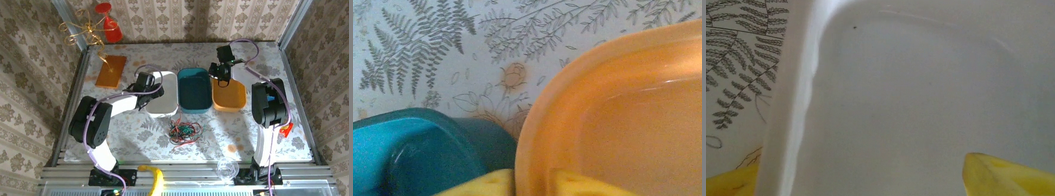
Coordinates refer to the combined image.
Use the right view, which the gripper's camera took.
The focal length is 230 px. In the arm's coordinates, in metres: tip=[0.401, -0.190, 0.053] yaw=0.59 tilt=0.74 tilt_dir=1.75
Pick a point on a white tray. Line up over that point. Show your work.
White tray: at (919, 87)
Where the gripper would land: (855, 157)
Offset right in the image ≈ 0.040 m
Offset up in the image ≈ 0.040 m
Image right, in the arm's axes = (cos(yaw), sin(yaw)) = (cos(0.59), sin(0.59)) = (0.831, 0.556)
Image up, in the arm's axes = (-sin(yaw), cos(yaw)) = (-0.556, 0.831)
Move = offset right × image right + offset up × image up = 0.040 × (0.831, 0.556) + 0.040 × (-0.556, 0.831) = (0.011, 0.055) m
Goal = tip + move = (0.401, -0.190) + (0.011, 0.055) = (0.412, -0.135) m
Distance to move = √(0.011² + 0.055²) = 0.056 m
Lined up already (within 0.02 m)? 0.056 ≥ 0.02, so no
